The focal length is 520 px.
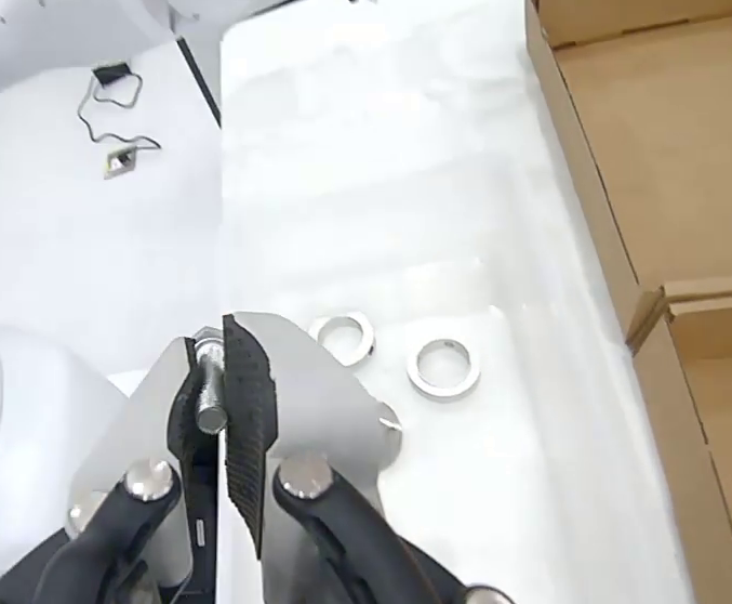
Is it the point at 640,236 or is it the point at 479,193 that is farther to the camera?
the point at 479,193

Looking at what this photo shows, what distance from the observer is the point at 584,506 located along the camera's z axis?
333 millimetres

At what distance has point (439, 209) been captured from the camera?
462mm

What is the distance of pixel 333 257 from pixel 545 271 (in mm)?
166

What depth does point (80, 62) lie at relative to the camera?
1.389 feet

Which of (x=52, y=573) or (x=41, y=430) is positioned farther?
(x=41, y=430)

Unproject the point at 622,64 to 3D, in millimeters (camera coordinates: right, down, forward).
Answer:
(218, -204, 505)

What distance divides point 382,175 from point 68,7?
288mm

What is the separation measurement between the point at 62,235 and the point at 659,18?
5.395 feet

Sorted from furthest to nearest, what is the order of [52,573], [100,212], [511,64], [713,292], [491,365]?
[100,212], [511,64], [491,365], [713,292], [52,573]

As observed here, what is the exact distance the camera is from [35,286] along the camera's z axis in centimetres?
148.7

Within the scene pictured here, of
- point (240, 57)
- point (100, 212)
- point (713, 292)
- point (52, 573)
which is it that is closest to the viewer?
point (52, 573)

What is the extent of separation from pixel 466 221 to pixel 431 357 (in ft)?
0.41

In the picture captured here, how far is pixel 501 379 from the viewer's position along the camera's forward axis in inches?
14.98

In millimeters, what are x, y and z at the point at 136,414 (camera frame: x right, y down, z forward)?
(-45, 22, 94)

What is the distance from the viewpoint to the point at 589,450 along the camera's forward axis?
349 mm

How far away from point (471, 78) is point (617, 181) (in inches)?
6.86

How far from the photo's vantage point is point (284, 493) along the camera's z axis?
0.260 ft

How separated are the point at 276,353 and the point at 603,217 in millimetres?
332

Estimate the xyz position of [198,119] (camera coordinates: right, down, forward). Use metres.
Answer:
(-0.556, -0.596, 1.672)

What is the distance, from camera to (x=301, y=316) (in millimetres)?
430

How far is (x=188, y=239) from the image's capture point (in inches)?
56.19

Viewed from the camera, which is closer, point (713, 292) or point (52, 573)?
point (52, 573)
